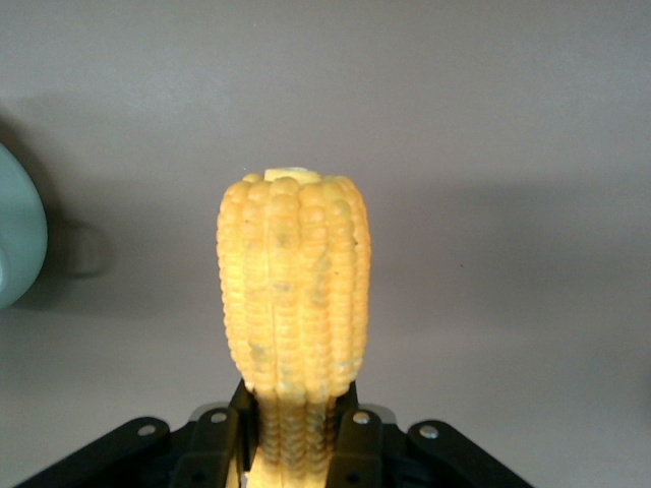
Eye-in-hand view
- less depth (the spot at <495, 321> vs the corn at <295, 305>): corn at <295, 305>
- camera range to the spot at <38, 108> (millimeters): 439
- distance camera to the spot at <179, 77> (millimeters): 421
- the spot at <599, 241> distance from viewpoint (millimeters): 447
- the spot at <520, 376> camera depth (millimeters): 502
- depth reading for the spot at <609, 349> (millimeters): 485
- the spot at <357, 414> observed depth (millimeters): 118
